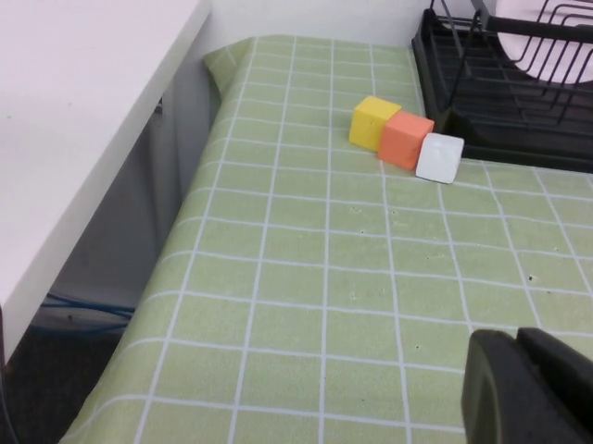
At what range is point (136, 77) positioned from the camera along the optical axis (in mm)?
556

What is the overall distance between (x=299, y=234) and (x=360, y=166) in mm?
114

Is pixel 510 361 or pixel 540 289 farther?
pixel 540 289

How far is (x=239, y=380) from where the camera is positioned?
0.327 metres

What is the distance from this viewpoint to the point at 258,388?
0.324 meters

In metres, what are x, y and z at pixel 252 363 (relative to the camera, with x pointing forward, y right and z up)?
(0.337, -0.024, -0.081)

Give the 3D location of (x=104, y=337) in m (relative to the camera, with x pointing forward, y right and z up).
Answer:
(1.065, -0.357, -0.203)

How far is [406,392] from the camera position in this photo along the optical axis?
330 mm

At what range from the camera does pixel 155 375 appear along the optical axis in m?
0.326

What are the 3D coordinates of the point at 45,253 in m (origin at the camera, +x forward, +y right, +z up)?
(0.372, -0.163, -0.016)

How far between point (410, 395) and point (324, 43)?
51.8 centimetres

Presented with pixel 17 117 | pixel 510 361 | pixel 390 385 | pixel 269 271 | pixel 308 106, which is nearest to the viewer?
pixel 510 361

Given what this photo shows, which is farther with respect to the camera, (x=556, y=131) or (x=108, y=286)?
(x=108, y=286)

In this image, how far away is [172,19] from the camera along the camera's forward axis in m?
0.676

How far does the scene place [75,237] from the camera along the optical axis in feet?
1.325

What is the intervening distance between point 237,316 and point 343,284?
8.0cm

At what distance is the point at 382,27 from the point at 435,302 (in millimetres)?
468

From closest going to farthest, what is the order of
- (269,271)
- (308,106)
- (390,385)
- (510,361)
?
(510,361) → (390,385) → (269,271) → (308,106)

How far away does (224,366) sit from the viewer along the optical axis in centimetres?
33.3

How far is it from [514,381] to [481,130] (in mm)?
469

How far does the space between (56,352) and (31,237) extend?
842 mm

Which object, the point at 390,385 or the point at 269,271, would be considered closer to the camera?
the point at 390,385

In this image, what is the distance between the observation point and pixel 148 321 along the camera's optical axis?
35.8 centimetres
